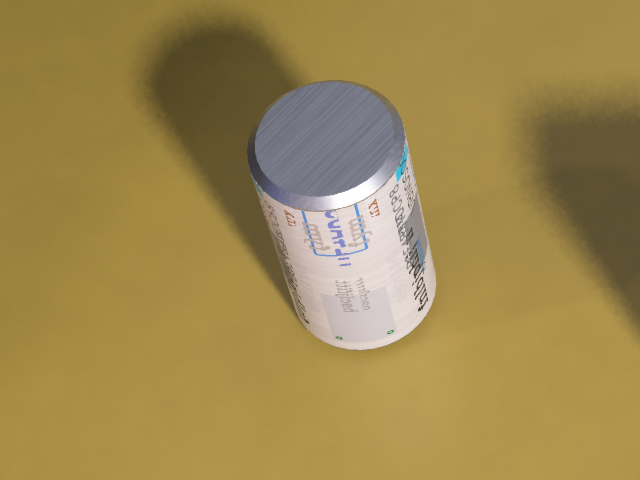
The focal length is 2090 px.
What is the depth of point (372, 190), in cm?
84.4
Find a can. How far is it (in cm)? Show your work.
Location: (344, 213)
Edges: (271, 235), (418, 195)
Size in pixels = √((418 - 271)² + (235 - 195)²) = 152 px
Real size ≈ 6.4 cm
Distance from the camera = focal length · real size / size in pixels = 2090 · 6.4 / 152 = 88.0 cm
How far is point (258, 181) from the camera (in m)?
0.85
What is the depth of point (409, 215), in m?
0.88
